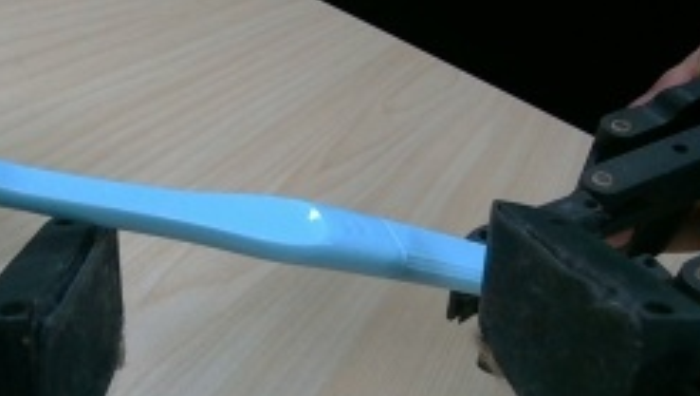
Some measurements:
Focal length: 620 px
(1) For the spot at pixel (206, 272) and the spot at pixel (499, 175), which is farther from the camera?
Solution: The spot at pixel (499, 175).
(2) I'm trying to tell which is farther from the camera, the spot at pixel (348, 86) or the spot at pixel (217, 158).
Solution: The spot at pixel (348, 86).
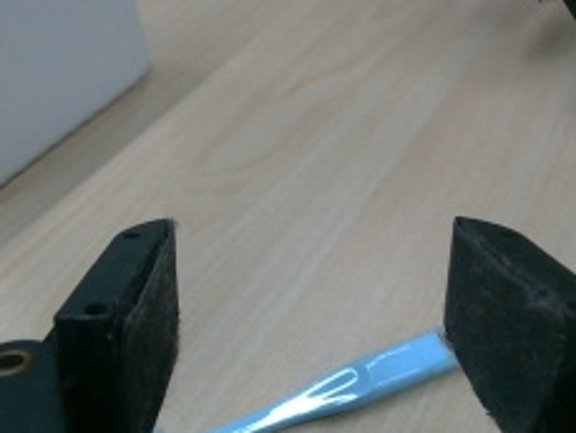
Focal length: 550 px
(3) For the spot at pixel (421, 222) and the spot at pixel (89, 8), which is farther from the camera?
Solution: The spot at pixel (89, 8).
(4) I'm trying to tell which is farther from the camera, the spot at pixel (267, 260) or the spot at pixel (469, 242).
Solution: The spot at pixel (267, 260).
